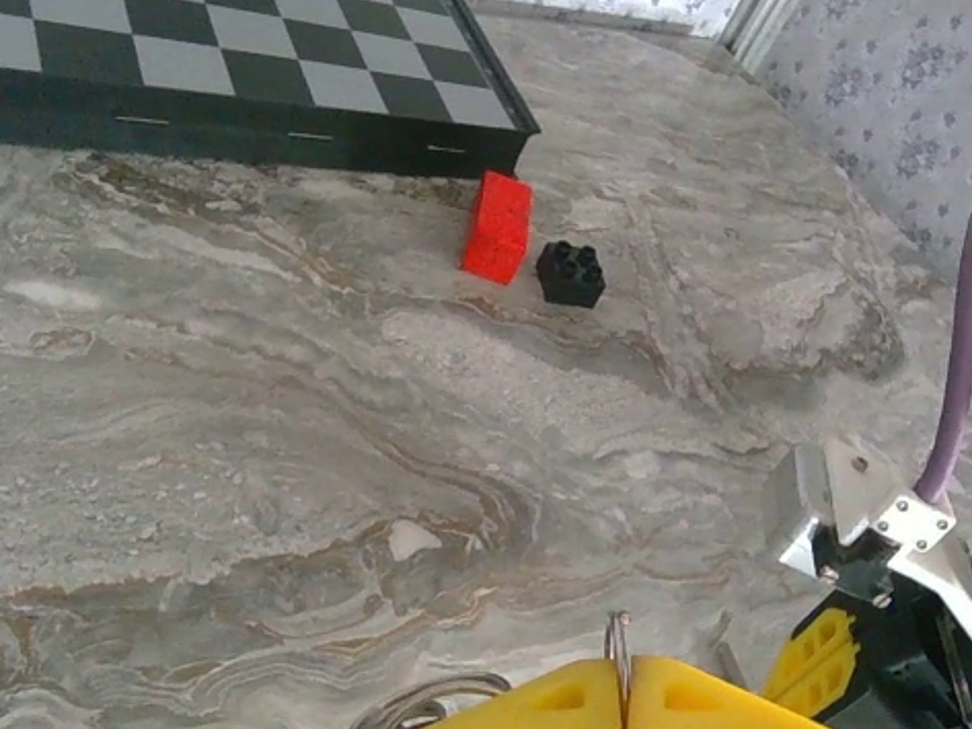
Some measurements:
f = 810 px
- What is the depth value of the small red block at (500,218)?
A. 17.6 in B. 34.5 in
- A. 17.6 in
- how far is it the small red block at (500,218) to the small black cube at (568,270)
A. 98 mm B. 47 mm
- B. 47 mm
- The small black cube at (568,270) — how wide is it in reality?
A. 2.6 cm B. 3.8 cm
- B. 3.8 cm
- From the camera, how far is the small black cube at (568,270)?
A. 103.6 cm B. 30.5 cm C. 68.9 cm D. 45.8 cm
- D. 45.8 cm
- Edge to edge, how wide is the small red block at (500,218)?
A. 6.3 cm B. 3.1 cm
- B. 3.1 cm
